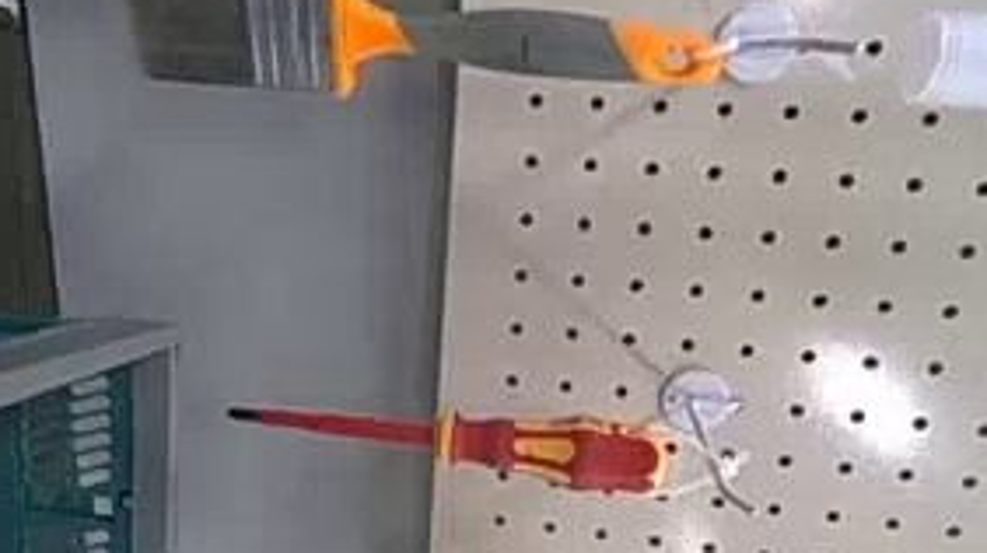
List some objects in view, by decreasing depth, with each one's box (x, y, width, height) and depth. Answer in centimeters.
metal pegboard hook: [658, 368, 98, 150]; 39.0 cm
orange gray paintbrush: [231, 410, 441, 84]; 32.5 cm

